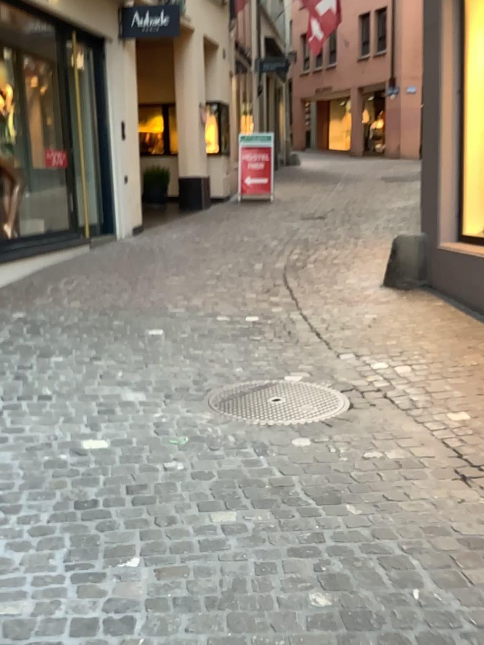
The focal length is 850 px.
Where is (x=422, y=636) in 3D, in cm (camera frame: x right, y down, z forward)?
(46, 81, 214)

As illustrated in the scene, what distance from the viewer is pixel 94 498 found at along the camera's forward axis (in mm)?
2969

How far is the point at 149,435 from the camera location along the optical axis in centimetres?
361

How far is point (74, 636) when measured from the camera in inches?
83.6

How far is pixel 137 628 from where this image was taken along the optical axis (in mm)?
2166

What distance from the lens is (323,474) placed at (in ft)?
10.6

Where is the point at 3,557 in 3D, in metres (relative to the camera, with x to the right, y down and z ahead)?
(-0.72, 0.71, 2.54)

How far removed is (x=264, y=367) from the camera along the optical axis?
4.67 m

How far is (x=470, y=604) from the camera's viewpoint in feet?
7.53

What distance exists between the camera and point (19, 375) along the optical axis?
174 inches

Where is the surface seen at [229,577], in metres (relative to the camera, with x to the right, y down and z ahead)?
(-0.04, 0.74, 2.44)

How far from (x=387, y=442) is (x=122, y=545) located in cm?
138

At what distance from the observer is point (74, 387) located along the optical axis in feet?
13.9
